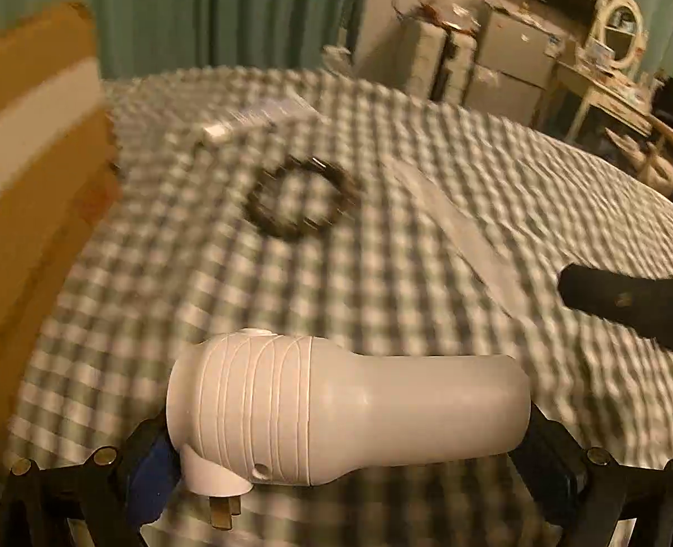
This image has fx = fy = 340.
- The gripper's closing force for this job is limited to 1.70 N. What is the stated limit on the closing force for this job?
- The closing force is limited to 1.70 N.
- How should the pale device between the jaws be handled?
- Hold it firmly at both ends without squeezing too hard
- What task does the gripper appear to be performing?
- Gripping a white appliance lengthwise
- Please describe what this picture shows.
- A gripper holds a white, rounded device with a ribbed section above a checked cloth on which a dark ring and other items lie, with furniture and a mirror in the background.
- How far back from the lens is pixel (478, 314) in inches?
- around 7.2 inches
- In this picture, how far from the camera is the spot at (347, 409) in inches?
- around 3.2 inches
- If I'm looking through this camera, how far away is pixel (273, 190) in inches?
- around 9.0 inches
